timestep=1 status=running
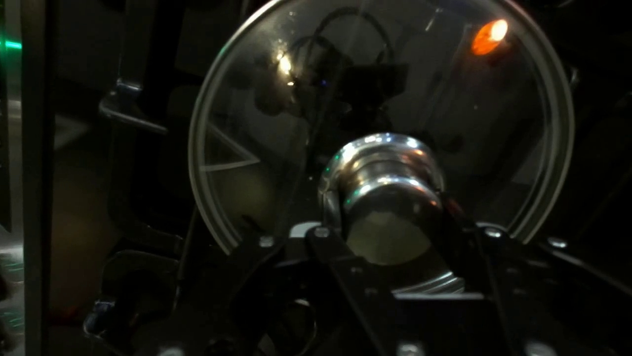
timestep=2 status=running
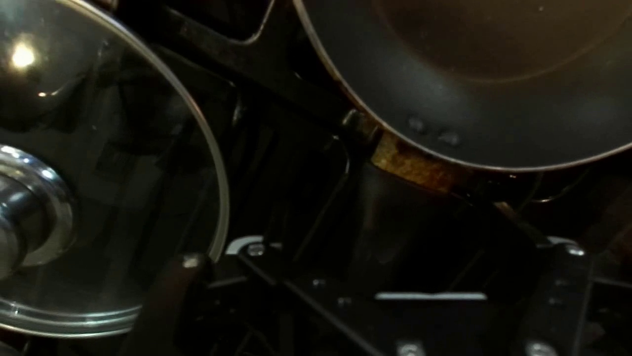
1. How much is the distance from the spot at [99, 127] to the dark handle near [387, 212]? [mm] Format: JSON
{"answer_mm": 145}
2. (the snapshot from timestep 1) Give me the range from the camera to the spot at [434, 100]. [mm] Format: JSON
{"answer_mm": 184}
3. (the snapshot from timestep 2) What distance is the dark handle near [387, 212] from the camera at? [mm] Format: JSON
{"answer_mm": 152}
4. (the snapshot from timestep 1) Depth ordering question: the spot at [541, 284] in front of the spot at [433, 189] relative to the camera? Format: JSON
{"answer": true}
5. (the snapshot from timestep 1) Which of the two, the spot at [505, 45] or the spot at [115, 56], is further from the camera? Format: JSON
{"answer": "spot at [115, 56]"}
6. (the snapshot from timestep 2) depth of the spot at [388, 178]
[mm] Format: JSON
{"answer_mm": 148}
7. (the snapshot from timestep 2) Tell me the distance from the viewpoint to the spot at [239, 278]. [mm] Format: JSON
{"answer_mm": 111}
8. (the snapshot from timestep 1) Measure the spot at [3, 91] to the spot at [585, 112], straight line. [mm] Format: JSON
{"answer_mm": 369}
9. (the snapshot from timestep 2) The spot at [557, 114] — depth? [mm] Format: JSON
{"answer_mm": 162}
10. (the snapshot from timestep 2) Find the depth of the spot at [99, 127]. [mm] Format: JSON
{"answer_mm": 180}
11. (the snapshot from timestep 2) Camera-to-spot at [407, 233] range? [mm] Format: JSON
{"answer_mm": 154}
